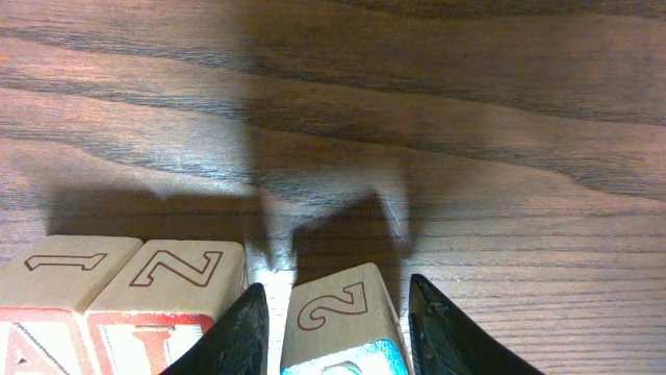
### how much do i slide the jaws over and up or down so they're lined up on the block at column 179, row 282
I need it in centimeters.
left: 3.7 and up: 1.5

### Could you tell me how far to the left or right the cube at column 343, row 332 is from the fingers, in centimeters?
right: 0.4

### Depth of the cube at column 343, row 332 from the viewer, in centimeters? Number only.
8.0

